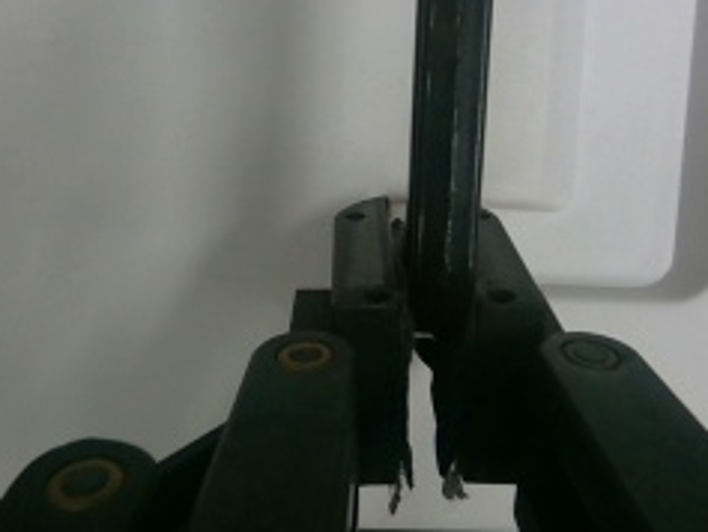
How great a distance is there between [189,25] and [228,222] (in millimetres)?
46

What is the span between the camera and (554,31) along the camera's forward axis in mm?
151

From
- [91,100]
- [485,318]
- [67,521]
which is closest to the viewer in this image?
[67,521]

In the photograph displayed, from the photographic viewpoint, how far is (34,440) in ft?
0.543

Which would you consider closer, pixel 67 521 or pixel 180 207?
pixel 67 521

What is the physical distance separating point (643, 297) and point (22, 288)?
0.153m

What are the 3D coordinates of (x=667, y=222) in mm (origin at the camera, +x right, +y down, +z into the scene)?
(79, -11, 163)

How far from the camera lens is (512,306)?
0.267 ft

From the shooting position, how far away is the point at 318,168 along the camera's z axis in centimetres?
15.2

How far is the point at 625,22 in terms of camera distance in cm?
15.1

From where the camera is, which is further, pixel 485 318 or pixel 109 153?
pixel 109 153

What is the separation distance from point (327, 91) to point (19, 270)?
0.280 feet

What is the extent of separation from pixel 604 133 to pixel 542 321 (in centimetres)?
9.5

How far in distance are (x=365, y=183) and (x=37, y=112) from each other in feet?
0.253

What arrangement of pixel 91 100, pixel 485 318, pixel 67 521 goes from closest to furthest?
pixel 67 521 → pixel 485 318 → pixel 91 100

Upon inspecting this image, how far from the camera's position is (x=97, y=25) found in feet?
0.465

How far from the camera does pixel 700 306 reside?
16.3cm

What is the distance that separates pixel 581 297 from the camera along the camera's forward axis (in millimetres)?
163

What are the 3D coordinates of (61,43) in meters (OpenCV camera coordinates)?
(-0.066, -0.050, 0.142)

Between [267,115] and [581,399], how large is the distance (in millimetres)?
104

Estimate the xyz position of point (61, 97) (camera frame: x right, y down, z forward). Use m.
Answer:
(-0.067, -0.039, 0.145)

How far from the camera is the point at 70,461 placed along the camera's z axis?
2.41 inches

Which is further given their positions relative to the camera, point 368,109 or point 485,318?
point 368,109
